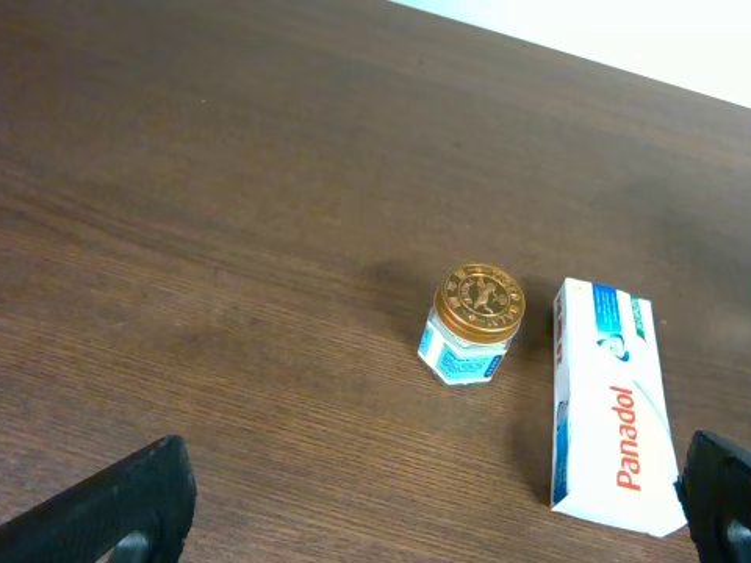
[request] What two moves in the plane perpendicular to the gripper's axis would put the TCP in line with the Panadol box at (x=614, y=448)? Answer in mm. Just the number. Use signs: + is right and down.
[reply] (74, 87)
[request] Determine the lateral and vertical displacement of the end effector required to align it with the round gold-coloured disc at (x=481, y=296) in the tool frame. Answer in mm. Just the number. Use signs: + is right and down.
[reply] (17, 32)
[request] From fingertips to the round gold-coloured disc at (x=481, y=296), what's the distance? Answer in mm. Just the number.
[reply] 134
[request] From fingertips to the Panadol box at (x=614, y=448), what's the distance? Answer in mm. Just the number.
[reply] 147
